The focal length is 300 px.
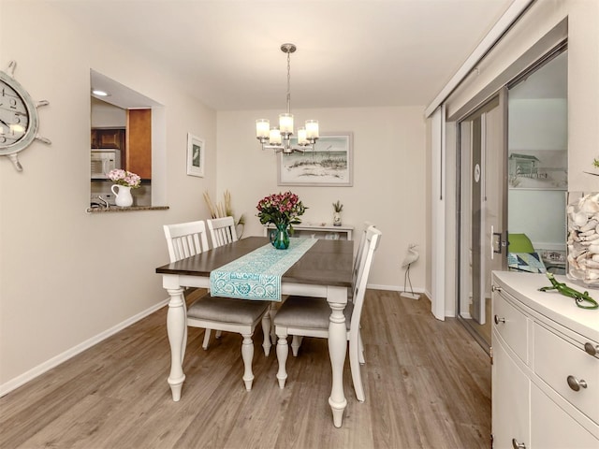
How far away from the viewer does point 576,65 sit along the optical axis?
1.34m

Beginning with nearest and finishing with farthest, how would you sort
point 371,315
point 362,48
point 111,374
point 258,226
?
1. point 111,374
2. point 362,48
3. point 371,315
4. point 258,226

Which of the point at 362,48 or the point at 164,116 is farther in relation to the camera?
the point at 164,116

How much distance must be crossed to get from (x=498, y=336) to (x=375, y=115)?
335cm

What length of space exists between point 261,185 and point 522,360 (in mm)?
3693

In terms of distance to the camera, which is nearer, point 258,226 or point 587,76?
point 587,76

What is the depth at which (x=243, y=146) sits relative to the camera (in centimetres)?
436

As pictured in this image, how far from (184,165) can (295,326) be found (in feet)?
8.56

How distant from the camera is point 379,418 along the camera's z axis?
5.31ft

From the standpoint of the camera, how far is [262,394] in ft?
5.98

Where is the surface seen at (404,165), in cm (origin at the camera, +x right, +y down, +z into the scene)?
(138, -78, 397)

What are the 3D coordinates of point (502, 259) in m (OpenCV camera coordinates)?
(1.44, 0.25, 2.16)

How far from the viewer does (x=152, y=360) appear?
7.19 feet

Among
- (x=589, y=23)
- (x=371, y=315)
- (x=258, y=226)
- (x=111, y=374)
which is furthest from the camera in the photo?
(x=258, y=226)

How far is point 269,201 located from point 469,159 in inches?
78.3

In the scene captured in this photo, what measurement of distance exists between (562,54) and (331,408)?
219cm

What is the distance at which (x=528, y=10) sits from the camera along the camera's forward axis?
1.66m

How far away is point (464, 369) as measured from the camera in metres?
2.09

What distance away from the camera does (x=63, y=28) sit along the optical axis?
2107 mm

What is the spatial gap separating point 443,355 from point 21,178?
310 centimetres

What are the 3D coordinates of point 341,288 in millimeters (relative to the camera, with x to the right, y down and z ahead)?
(210, 324, 1533)

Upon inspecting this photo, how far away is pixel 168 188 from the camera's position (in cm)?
328

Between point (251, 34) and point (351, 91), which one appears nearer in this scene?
point (251, 34)
